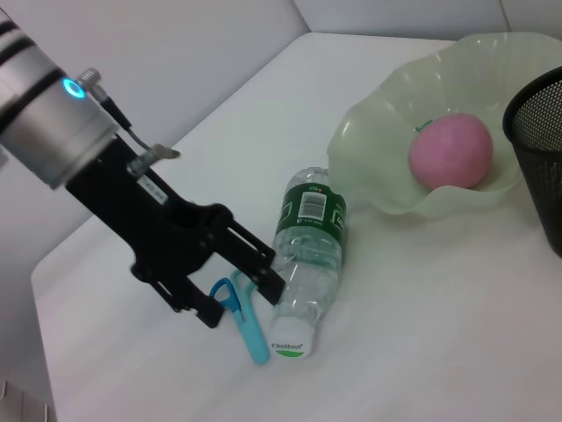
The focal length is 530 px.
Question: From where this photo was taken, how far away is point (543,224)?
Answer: It's about 36 cm away.

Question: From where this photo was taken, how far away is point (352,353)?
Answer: It's about 39 cm away.

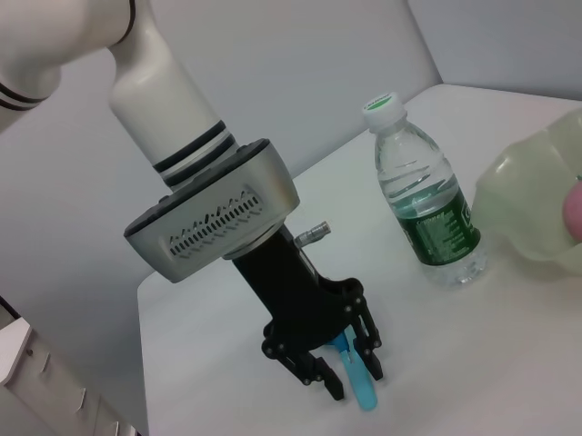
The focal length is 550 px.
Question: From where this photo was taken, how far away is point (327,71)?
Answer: It's about 86 cm away.

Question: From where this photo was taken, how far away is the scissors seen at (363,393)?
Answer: It's about 43 cm away.

